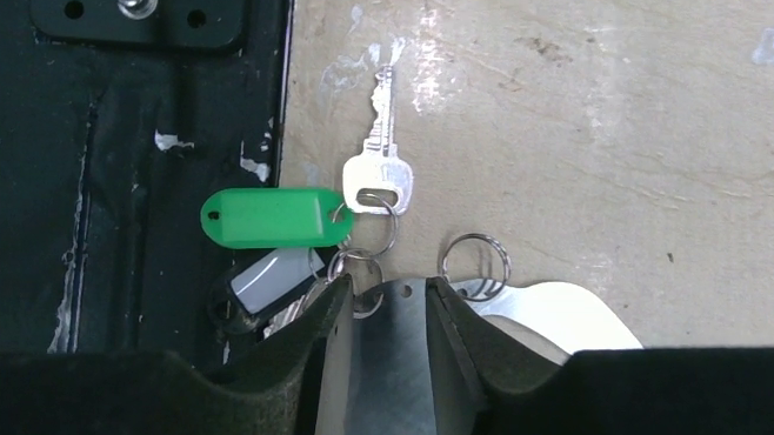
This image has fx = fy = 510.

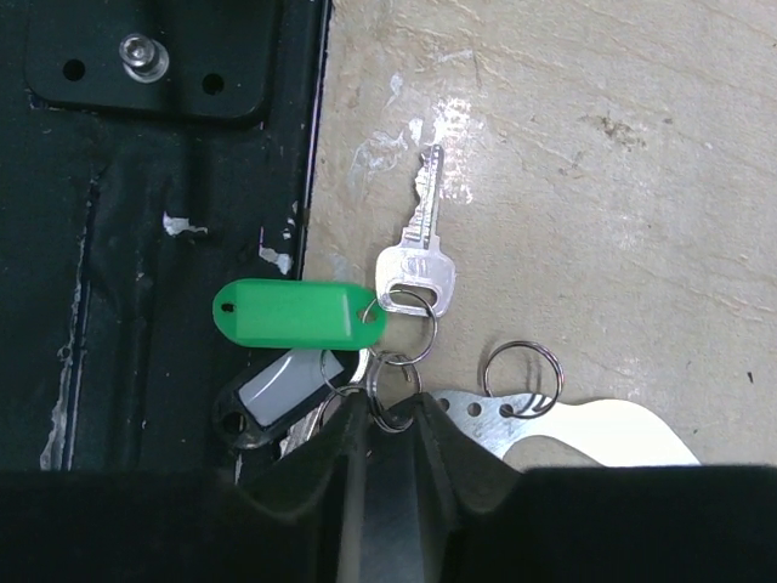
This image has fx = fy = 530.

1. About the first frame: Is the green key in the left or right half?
left
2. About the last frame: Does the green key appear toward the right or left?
left
